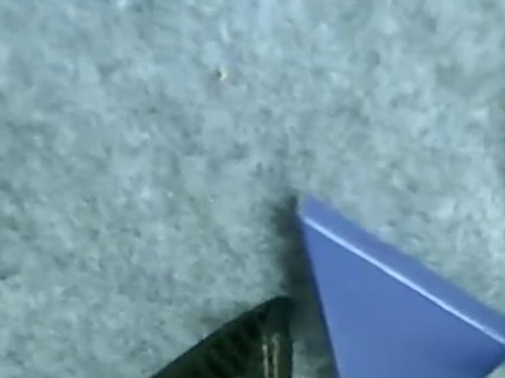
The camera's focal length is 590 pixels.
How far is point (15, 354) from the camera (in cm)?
12.2
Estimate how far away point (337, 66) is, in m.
0.094
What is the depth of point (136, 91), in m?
0.097
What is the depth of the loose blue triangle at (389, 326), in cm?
10.6
